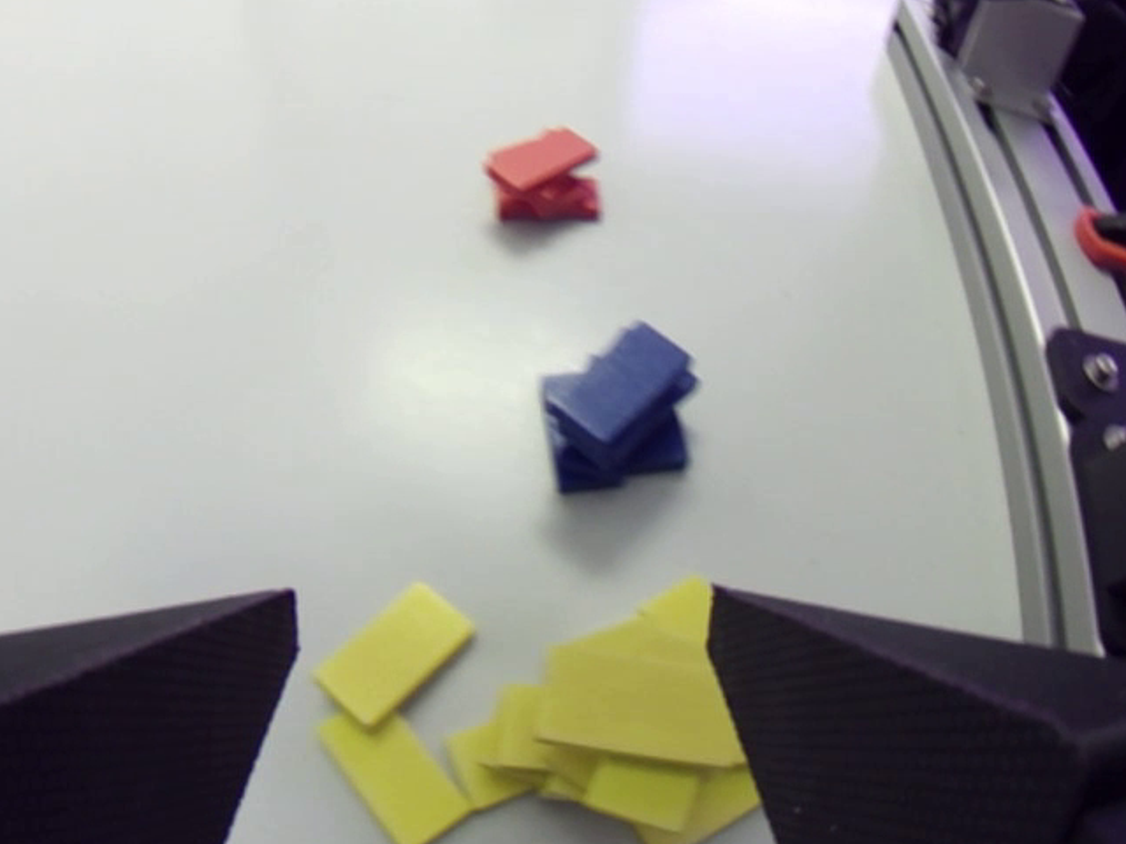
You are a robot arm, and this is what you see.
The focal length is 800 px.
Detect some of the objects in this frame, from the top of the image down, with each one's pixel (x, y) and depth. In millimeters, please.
1. blue domino block: [627, 392], 222 mm
2. blue domino block: [665, 449], 243 mm
3. yellow domino block: [683, 611], 214 mm
4. yellow domino block: [417, 632], 210 mm
5. yellow domino block: [637, 637], 184 mm
6. yellow domino block: [671, 707], 165 mm
7. yellow domino block: [518, 748], 182 mm
8. yellow domino block: [470, 749], 193 mm
9. yellow domino block: [646, 793], 157 mm

